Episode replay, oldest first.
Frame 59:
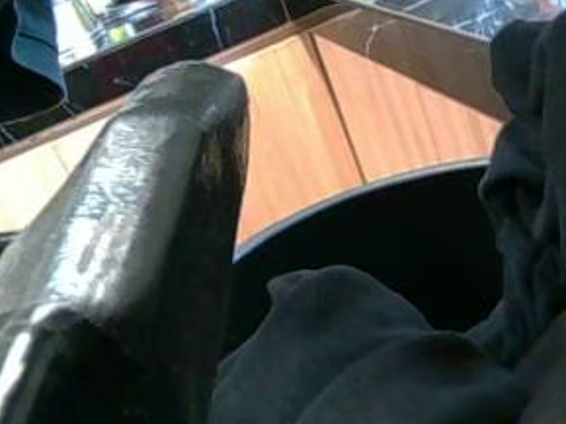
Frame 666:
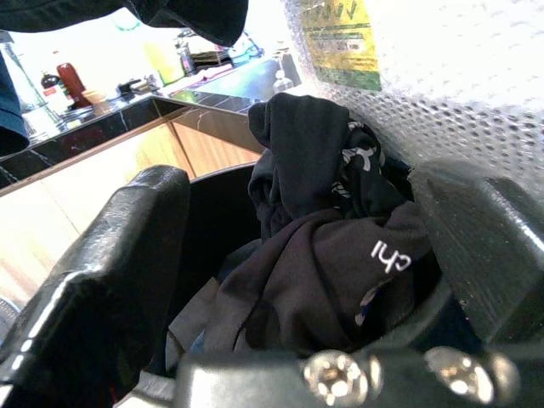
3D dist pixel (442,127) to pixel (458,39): 6.2 centimeters
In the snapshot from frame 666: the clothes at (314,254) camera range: 17.3 centimeters
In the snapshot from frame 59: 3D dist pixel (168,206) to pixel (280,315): 18.4 centimeters
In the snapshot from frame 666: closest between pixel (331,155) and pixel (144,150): Pixel (331,155)
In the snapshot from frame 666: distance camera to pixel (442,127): 23.3 centimeters
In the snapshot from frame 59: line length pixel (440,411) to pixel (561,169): 12.0 centimeters
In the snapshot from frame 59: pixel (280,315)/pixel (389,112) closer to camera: Pixel (280,315)
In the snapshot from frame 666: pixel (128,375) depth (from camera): 6.6 centimeters
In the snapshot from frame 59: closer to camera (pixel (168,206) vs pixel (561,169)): Pixel (168,206)
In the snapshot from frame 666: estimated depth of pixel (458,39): 18.7 centimeters
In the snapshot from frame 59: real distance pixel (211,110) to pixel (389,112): 110.9 centimeters
